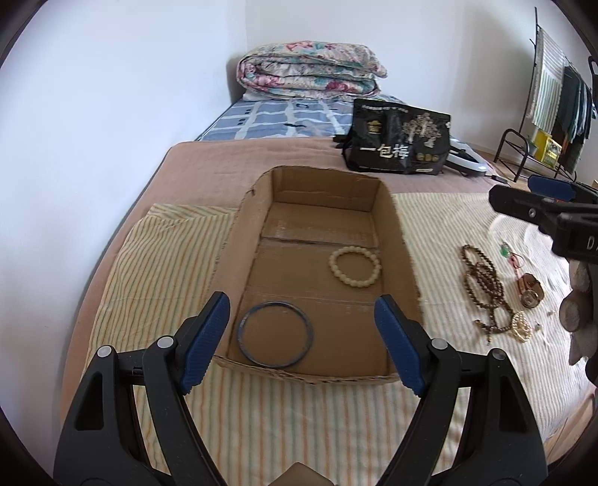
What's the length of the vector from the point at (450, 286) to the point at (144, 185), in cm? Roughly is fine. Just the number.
58
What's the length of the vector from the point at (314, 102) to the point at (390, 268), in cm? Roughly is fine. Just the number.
96
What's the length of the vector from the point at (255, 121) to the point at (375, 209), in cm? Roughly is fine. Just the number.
62
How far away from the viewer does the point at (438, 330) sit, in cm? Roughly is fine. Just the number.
21
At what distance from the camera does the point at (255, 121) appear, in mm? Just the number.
739
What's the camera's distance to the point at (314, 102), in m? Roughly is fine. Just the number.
0.95
